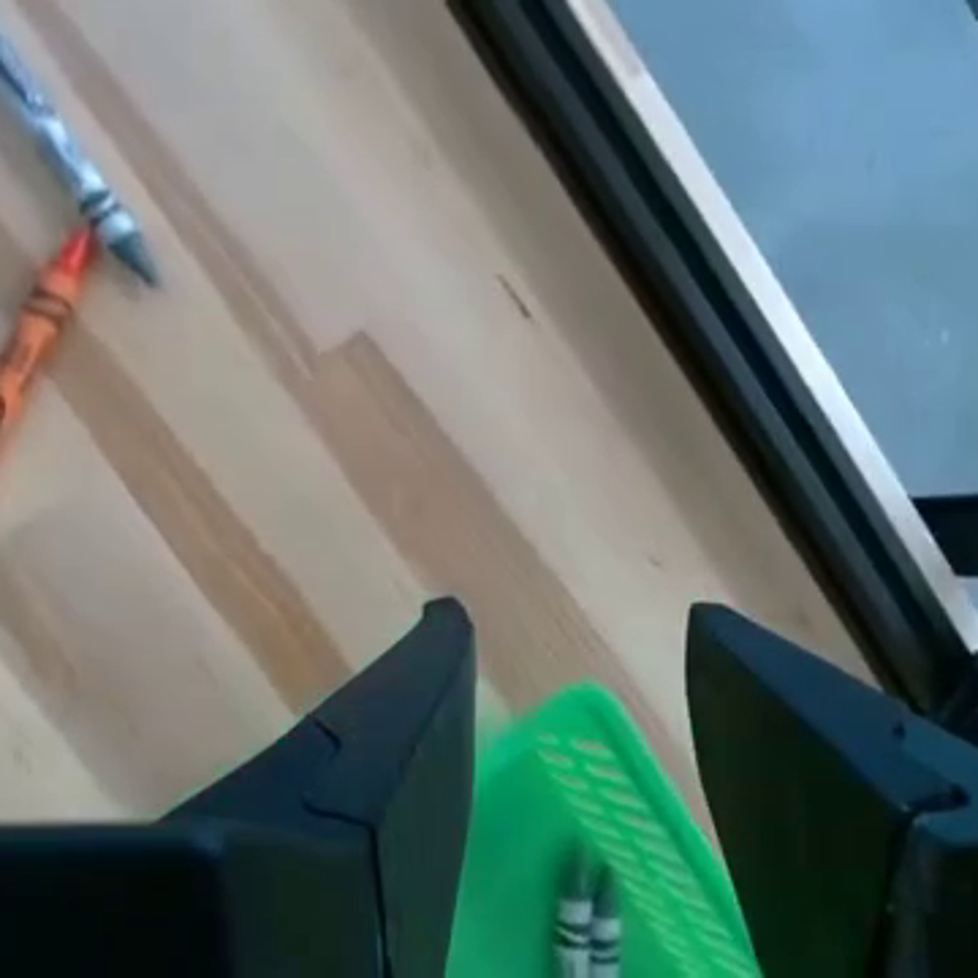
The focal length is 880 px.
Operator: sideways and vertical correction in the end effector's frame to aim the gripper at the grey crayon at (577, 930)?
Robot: right: 0.6 cm, down: 13.0 cm
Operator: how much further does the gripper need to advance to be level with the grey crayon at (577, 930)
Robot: 7.6 cm
